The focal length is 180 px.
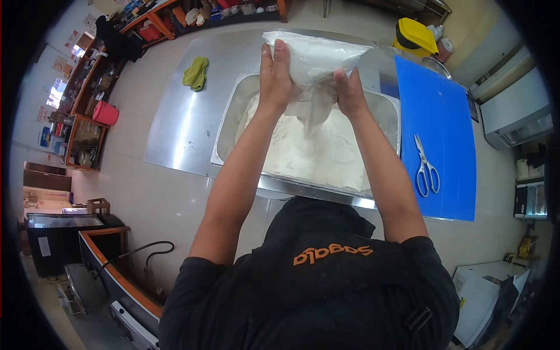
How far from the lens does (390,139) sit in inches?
18.78

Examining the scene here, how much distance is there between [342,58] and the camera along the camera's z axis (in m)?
0.204

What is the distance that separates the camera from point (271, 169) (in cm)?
61.7

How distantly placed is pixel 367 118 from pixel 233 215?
0.971 ft

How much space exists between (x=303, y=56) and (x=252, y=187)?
0.782ft

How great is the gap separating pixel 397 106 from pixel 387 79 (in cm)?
30.9

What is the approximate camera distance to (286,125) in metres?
0.602

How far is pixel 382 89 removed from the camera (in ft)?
1.974

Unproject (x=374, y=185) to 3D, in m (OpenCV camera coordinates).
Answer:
(0.177, 0.017, 0.326)

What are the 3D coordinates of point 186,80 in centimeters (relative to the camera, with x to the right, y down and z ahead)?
(-47.1, -46.6, 67.5)

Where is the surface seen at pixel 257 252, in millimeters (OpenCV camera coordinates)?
(-43, 118, 262)

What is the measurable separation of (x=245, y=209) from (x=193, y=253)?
129mm

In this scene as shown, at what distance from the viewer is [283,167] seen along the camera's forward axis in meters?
0.604

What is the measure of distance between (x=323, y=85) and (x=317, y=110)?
5.7 cm

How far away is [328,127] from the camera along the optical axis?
23.49 inches

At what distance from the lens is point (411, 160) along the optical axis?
1.494ft

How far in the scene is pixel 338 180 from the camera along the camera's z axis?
0.576m
